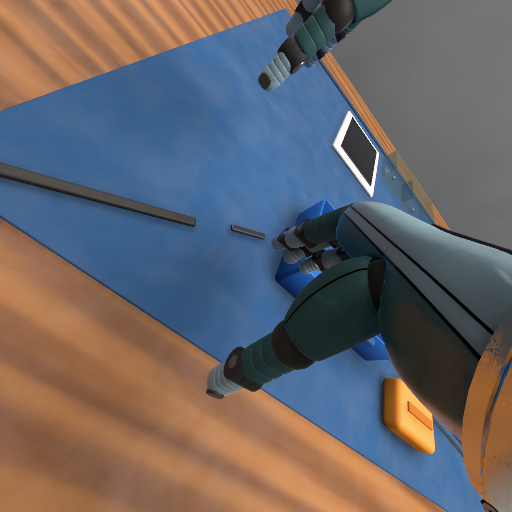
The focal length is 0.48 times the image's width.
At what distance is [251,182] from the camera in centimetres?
30.6

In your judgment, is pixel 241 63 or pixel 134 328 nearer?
pixel 134 328

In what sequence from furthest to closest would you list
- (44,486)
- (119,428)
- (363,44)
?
(363,44) → (119,428) → (44,486)

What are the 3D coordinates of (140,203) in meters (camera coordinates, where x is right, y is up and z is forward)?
(-0.091, 0.041, 0.201)

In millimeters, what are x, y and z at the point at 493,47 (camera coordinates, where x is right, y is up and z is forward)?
(792, 696, 852)

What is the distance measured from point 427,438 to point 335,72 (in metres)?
0.832

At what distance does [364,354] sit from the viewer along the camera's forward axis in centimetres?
31.9

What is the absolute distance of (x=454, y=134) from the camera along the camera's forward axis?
1.054 meters

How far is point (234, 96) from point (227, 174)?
0.453ft

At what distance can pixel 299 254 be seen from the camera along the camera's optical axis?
0.182 m

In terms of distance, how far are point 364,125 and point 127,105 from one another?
658 millimetres

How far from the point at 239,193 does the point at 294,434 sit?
0.798 ft

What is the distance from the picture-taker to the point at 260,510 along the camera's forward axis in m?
0.189

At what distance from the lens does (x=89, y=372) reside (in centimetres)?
15.2

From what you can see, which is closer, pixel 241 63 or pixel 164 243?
pixel 164 243

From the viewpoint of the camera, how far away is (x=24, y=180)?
0.158 meters

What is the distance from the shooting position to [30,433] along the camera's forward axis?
0.130 meters

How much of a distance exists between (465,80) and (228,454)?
1.335 metres

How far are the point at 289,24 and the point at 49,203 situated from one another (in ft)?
0.763

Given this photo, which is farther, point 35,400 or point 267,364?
point 35,400

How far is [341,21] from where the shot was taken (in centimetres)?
13.6

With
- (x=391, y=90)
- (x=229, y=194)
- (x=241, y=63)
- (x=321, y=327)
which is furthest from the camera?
(x=391, y=90)

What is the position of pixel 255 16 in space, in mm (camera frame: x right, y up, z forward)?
(-1, 455, 484)
